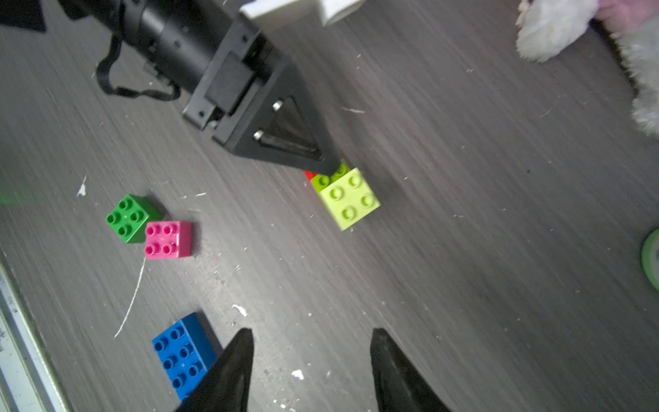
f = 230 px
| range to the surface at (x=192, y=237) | 23 cm |
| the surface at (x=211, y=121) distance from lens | 14 cm |
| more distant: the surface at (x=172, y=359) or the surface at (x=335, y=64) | the surface at (x=335, y=64) |
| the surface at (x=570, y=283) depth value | 20 cm |
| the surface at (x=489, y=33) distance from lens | 24 cm |
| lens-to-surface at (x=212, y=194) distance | 23 cm |
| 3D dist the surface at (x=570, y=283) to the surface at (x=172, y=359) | 35 cm |
